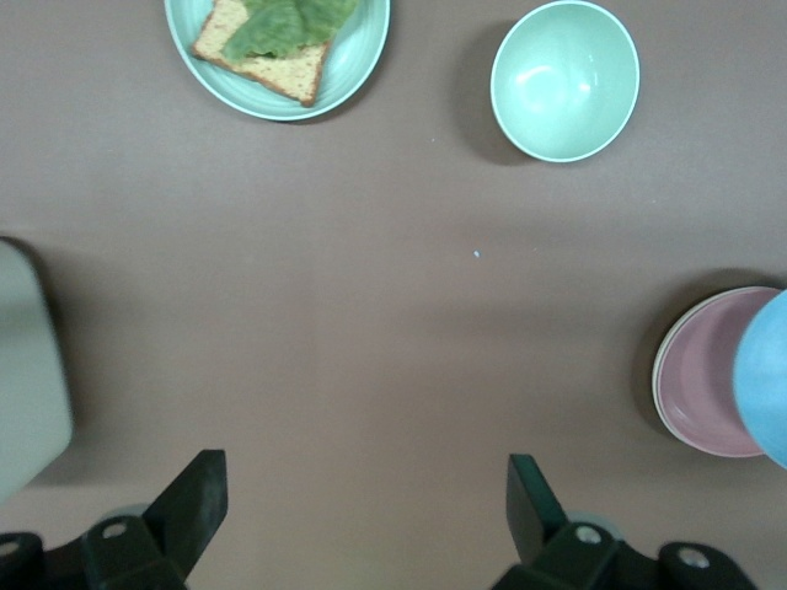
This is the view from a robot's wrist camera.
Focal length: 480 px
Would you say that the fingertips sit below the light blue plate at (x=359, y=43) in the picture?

yes

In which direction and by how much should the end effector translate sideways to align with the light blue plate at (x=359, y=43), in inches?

1 inch to the left

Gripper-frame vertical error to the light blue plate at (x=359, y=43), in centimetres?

up by 28 centimetres

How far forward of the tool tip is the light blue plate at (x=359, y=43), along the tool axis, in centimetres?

31 centimetres

